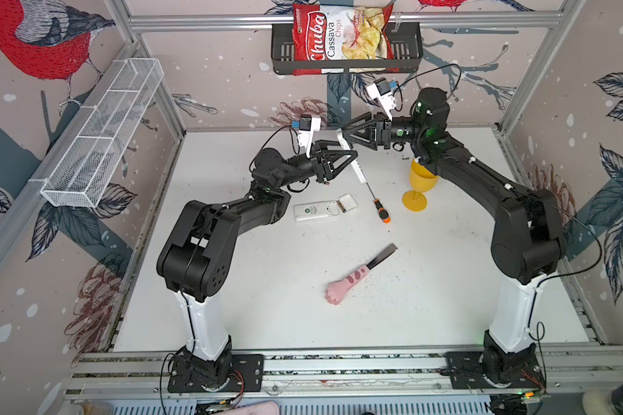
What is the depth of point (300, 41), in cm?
90.0
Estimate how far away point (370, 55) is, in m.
0.89
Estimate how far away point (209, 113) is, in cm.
123.4
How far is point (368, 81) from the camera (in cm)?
115.2
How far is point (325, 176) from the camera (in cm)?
74.8
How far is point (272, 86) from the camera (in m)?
1.16
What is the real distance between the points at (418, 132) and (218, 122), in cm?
80.1
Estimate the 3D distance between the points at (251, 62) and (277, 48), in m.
0.16
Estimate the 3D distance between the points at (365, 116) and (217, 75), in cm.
56.7
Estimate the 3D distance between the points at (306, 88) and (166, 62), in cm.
44.8
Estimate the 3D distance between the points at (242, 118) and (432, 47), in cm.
69.1
